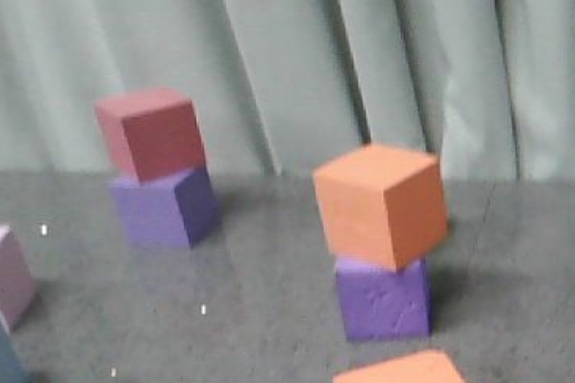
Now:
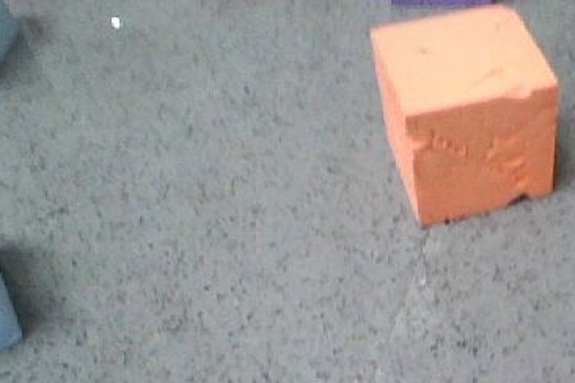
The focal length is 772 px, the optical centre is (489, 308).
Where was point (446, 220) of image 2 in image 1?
out of view
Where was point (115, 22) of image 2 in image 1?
[113, 371]
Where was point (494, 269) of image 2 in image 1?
out of view
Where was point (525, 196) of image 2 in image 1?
out of view
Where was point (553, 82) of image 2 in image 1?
out of view
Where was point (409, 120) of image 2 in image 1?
out of view
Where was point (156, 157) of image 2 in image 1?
out of view
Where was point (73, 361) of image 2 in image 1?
out of view
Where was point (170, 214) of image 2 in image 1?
out of view
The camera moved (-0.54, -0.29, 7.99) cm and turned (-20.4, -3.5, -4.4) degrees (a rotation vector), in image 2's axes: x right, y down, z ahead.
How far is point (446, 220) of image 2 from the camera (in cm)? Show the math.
Same point in image 1: out of view, so can't triangulate
Depth ≈ 34.2 cm
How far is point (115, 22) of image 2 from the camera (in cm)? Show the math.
Same point in image 1: (113, 371)
Lens distortion: small
With the camera's turn undone = (113, 371) rotated by (20.4, 3.5, 4.4) degrees = (163, 64)
Shift in x = 163 - 115 = 48 px
Pixels from centre = 163 - 489 = -326 px
Depth = (focal length · move right - pixels from centre · move ahead) / shift = (772 · (-0.54) - (-326) · 7.99) / 48 = (-416.88 - (-2604.74)) / 48 = 2187.86 / 48 = 45.6 cm
